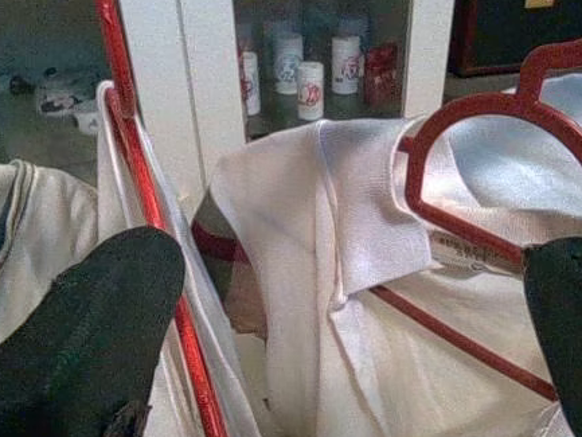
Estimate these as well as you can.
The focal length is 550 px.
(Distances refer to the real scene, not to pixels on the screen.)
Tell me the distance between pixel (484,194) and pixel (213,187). 150 millimetres
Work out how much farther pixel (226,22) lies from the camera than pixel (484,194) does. 369 millimetres
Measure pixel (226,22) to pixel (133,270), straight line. 628 millimetres
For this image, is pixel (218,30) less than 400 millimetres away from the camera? No
